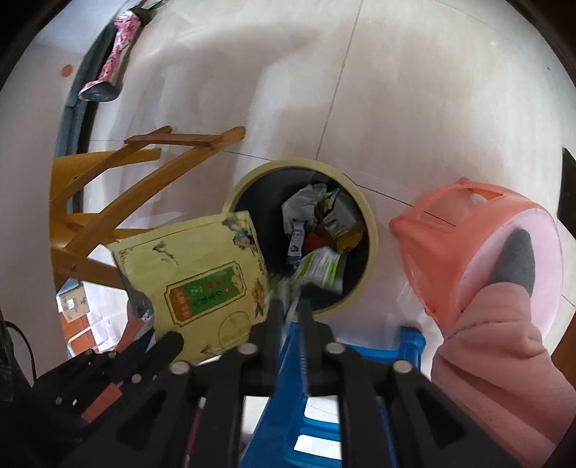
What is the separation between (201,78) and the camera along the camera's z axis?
53.4 centimetres

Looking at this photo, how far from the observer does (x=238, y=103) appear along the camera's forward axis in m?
0.52

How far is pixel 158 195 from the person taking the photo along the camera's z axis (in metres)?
0.69

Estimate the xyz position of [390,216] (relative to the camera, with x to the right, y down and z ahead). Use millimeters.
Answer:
(230, -70, 460)

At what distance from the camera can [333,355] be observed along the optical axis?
0.08 m

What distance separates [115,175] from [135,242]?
109.4 centimetres

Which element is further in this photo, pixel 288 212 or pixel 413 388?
pixel 288 212

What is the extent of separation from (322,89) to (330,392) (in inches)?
22.76

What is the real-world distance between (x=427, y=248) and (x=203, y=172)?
0.61 metres

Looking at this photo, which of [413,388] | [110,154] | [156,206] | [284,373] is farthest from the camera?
[156,206]

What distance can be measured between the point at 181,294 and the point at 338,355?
0.349ft

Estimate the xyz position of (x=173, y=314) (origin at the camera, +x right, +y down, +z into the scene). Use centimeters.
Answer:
(-7.6, 4.4, 12.6)

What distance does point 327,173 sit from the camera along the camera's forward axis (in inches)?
9.84

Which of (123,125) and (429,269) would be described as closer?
(429,269)

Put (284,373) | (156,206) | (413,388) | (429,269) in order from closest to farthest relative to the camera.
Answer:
(413,388) → (429,269) → (284,373) → (156,206)

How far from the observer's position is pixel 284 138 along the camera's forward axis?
49.9 centimetres

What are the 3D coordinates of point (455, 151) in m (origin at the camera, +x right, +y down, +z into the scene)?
(0.386, -0.222, 0.362)

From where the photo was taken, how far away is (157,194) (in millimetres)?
695

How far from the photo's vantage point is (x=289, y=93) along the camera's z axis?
464 mm

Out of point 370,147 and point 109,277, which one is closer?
point 109,277

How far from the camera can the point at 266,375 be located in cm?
7.3

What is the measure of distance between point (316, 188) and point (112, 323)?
176.8 cm

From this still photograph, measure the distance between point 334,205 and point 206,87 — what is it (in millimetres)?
577
